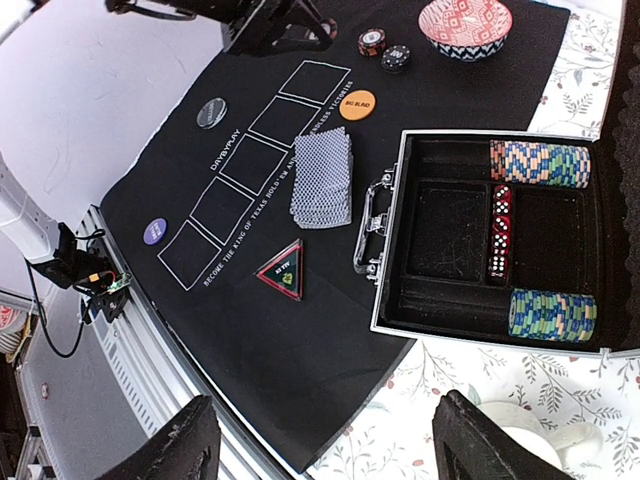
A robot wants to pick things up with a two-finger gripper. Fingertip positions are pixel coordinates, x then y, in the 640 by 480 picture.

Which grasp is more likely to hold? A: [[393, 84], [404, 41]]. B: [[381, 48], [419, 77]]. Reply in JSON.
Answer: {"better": "A", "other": "blocked"}

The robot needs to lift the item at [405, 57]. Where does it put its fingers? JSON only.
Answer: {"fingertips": [[395, 43], [400, 82]]}

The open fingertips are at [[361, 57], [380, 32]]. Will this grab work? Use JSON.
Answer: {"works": true}

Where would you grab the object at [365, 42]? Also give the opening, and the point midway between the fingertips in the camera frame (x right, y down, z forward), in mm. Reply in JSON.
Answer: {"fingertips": [[353, 52], [393, 38]], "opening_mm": 63, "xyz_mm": [75, -280, 437]}

